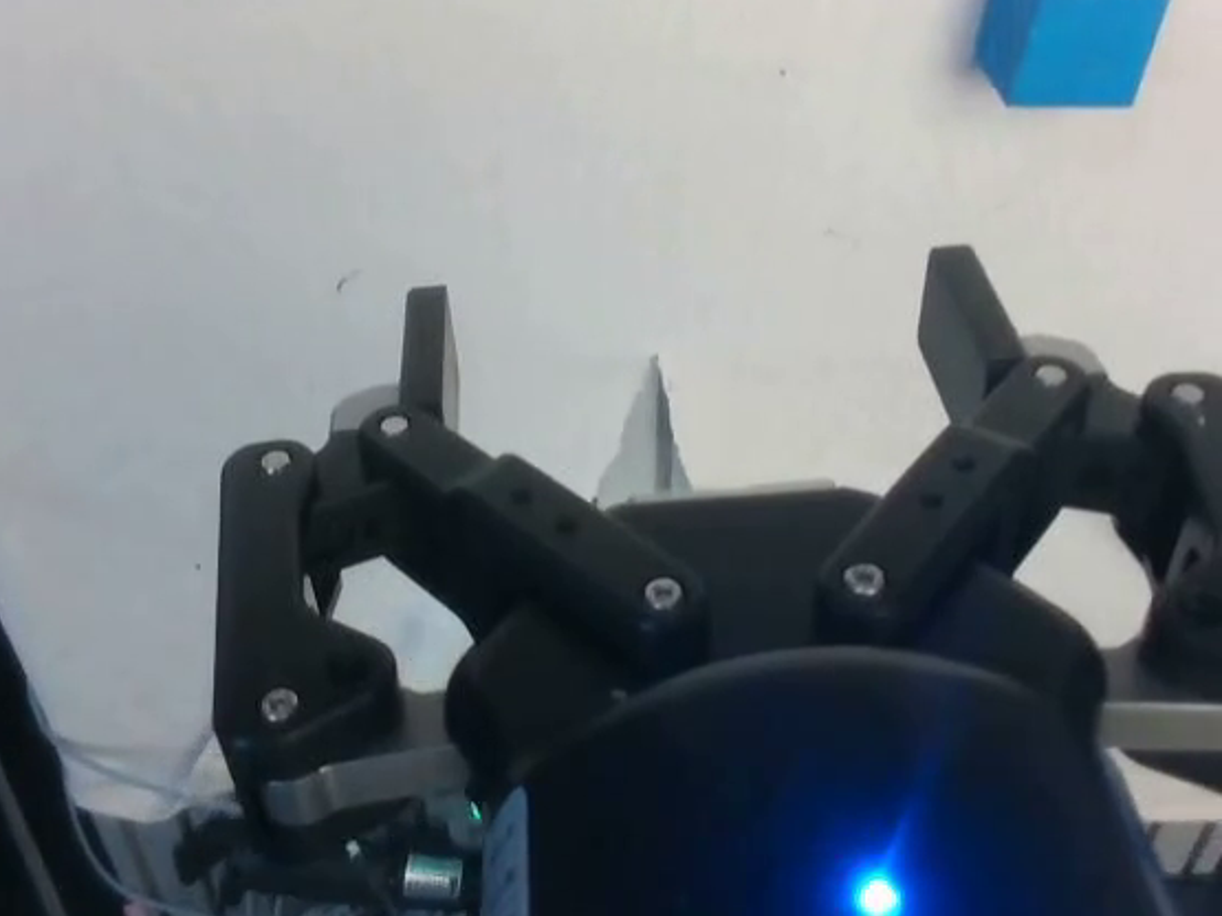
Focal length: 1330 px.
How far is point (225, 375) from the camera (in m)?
0.67
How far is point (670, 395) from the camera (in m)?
0.67
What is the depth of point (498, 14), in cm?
54.6
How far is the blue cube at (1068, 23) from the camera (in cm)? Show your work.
Actual size ≈ 7.3 cm
Opposite edges: (976, 23), (1163, 23)
Size in pixels = 1163 − 976 = 187 px
Depth = focal length × actual size ÷ size in pixels = 1330 × 7.3 ÷ 187 = 51.9 cm
